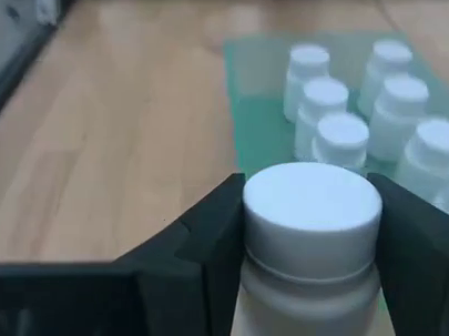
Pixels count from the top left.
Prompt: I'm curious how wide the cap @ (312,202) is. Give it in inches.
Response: roughly 1.2 inches

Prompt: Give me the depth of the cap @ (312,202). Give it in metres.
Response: 0.084 metres, roughly.

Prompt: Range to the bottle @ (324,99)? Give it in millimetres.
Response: Looks like 276 millimetres.

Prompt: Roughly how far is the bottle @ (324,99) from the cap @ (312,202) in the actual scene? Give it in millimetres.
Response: Estimated: 199 millimetres.

